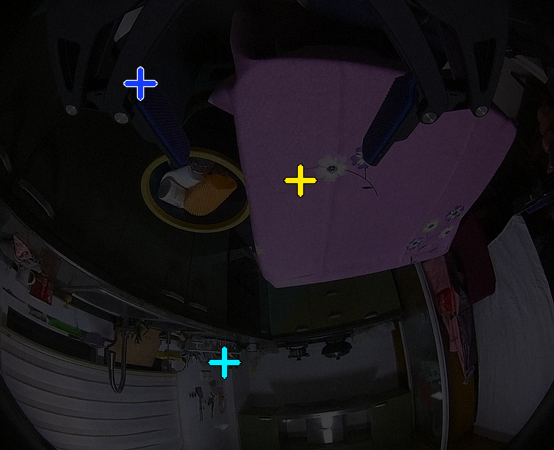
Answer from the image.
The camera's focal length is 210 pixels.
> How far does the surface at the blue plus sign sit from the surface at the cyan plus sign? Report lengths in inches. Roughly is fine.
Approx. 86 in.
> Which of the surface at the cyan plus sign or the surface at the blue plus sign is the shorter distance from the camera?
The surface at the blue plus sign.
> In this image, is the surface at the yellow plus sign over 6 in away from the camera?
Yes.
